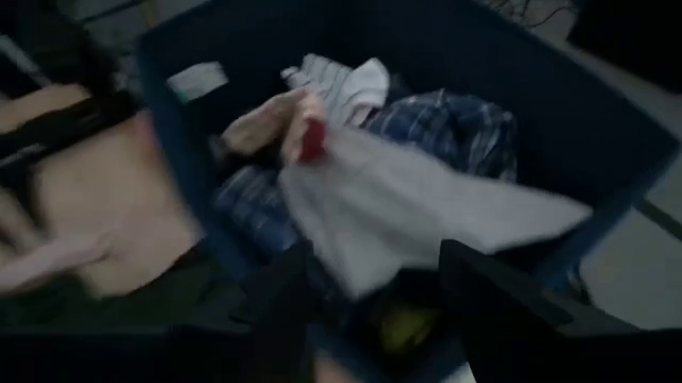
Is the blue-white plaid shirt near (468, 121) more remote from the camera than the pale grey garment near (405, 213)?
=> Yes
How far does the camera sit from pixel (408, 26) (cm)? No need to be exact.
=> 38cm
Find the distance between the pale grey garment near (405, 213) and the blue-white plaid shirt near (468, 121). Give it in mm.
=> 143mm
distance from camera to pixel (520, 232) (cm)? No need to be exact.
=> 24cm
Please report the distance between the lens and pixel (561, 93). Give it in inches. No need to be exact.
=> 11in
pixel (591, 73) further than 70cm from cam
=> No
